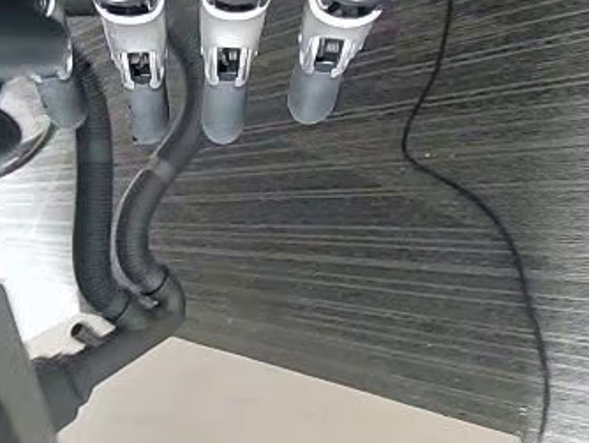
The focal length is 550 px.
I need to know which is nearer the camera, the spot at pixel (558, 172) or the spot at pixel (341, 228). spot at pixel (558, 172)
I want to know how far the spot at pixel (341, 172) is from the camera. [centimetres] 80.5
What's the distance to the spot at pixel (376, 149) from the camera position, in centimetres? 76.4
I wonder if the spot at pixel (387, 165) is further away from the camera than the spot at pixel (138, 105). yes
